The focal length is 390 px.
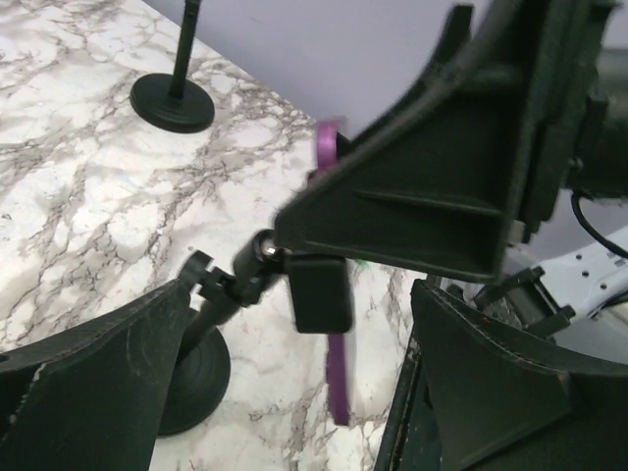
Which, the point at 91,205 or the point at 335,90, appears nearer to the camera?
the point at 91,205

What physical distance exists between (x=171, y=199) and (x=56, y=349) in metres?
0.387

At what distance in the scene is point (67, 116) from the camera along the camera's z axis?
452mm

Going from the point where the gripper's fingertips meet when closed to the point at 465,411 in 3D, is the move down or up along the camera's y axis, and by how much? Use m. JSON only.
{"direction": "down", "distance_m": 0.024}

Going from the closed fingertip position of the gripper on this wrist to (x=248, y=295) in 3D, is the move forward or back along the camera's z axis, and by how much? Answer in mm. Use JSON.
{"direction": "forward", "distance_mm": 66}

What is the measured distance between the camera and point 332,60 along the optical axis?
0.639 metres

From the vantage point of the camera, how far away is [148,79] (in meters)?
0.530

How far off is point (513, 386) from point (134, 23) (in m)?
0.750

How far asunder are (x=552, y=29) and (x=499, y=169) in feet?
0.130

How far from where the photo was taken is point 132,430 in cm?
10.4

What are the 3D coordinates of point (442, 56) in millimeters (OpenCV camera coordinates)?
(62, -92, 190)

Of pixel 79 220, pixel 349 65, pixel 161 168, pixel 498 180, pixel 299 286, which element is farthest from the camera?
pixel 349 65

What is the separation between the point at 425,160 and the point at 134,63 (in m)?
0.582

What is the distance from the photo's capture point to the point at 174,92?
52.3cm

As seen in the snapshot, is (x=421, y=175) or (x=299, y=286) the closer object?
(x=421, y=175)

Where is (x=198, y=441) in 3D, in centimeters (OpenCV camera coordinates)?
(-9.7, 16.5, 31.3)

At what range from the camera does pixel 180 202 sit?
0.447 metres

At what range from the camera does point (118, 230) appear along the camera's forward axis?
1.293 ft

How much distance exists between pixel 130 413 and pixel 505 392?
0.093 meters

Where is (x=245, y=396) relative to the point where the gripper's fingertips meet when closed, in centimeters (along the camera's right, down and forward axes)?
(-5.9, 12.4, 20.1)

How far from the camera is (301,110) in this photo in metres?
0.700

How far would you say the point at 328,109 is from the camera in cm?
69.1

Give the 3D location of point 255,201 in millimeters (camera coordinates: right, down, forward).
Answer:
(-80, -50, 502)

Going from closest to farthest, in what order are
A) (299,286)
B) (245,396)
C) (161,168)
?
1. (299,286)
2. (245,396)
3. (161,168)

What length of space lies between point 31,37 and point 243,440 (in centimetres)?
56.8

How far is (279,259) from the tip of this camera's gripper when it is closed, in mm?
52

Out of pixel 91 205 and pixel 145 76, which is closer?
pixel 91 205
